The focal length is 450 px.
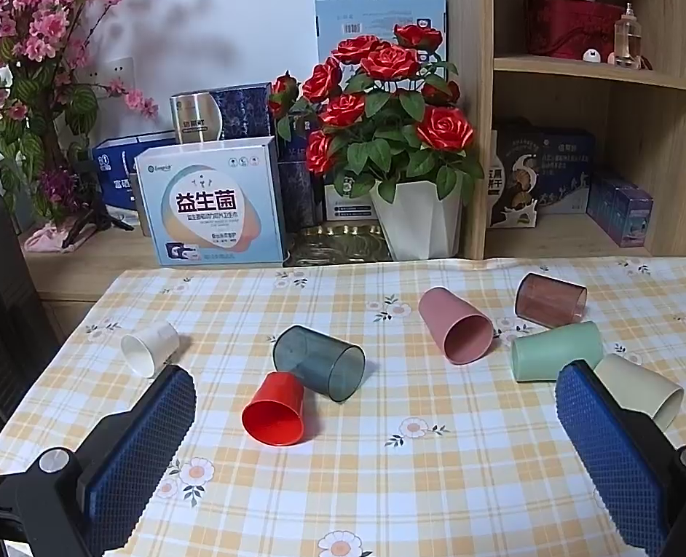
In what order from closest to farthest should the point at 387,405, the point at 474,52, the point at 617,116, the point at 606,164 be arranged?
the point at 387,405
the point at 474,52
the point at 617,116
the point at 606,164

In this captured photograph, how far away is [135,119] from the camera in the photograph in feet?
3.385

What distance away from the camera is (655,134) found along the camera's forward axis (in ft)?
2.379

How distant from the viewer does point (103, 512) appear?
0.070 meters

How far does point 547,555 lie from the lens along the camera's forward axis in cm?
31.7

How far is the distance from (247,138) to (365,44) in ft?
1.029

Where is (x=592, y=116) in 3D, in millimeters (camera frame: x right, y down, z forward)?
(607, -386, 920)

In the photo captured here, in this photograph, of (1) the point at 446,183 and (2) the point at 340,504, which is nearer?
(2) the point at 340,504

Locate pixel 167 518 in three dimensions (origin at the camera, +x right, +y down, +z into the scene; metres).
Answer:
(-0.177, 0.243, 0.379)

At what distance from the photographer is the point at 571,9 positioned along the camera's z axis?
680 mm

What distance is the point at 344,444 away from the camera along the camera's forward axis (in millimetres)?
463

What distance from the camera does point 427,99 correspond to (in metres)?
0.606

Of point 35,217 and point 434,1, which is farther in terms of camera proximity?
point 35,217

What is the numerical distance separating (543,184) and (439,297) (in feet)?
1.787

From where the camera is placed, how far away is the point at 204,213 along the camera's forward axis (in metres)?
0.834

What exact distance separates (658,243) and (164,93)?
120.1 cm

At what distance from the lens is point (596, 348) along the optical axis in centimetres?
46.3

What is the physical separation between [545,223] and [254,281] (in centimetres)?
65.7

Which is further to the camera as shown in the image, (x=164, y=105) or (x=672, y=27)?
(x=164, y=105)

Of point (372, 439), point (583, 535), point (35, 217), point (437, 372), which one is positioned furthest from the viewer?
point (35, 217)

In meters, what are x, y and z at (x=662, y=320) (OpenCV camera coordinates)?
(0.501, 0.078, 0.577)

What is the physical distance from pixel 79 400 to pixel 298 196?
615 mm

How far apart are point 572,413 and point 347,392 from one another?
43.5cm
